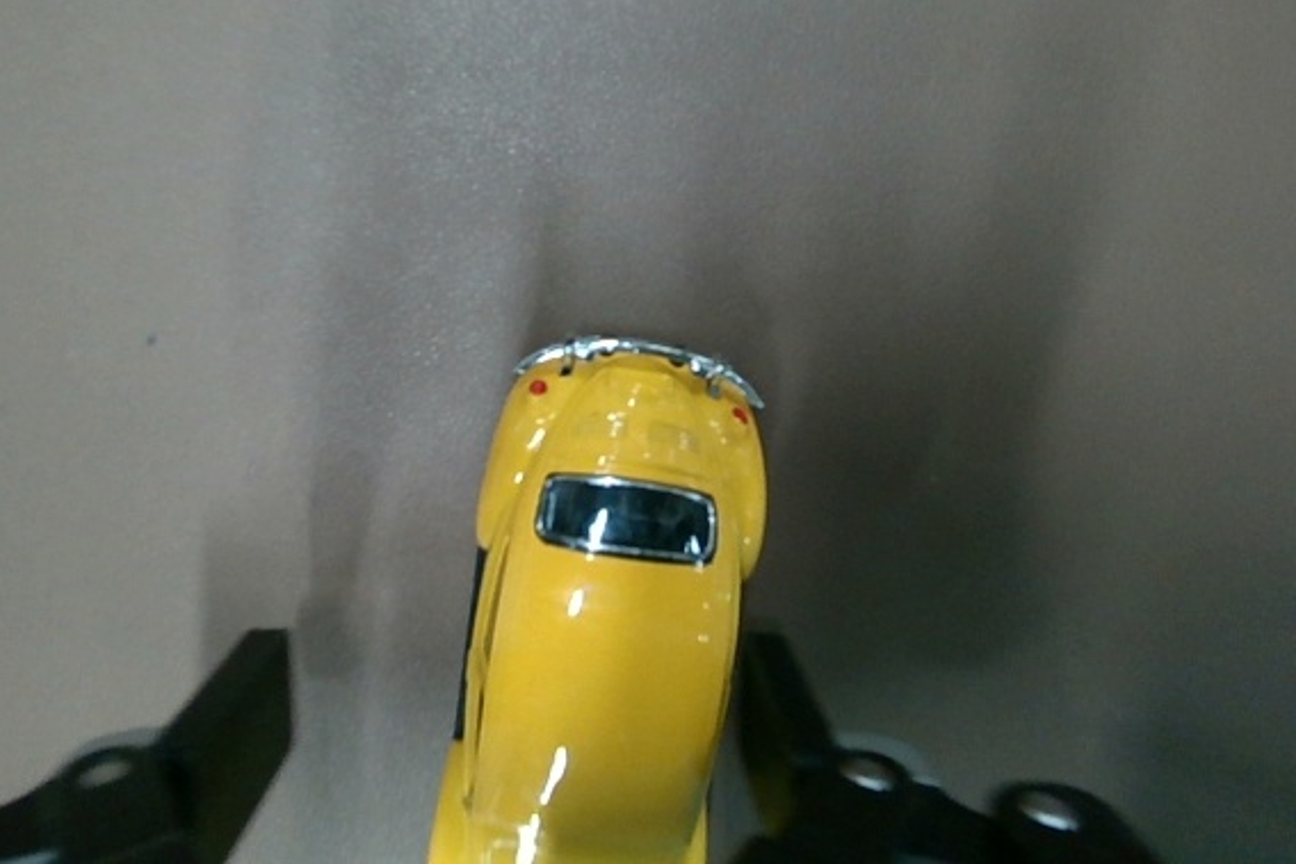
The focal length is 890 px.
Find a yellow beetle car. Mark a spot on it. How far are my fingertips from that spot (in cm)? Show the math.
Where the fingertips would meet: at (517, 660), depth ≈ 16.4 cm
Yellow beetle car: at (619, 527), depth ≈ 12.2 cm
Ahead = object depth - fingertip depth = 12.2 - 16.4 = -4.2 cm
Right of the fingertips ≈ 1.7 cm
Down from the fingertips ≈ -3.5 cm
Straight-line distance = √(ahead² + right² + down²) = √((-4.2)² + 1.7² + (-3.5)²) = 5.7 cm
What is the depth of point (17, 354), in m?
0.156
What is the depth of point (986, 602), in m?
0.153
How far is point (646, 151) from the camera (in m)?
0.148
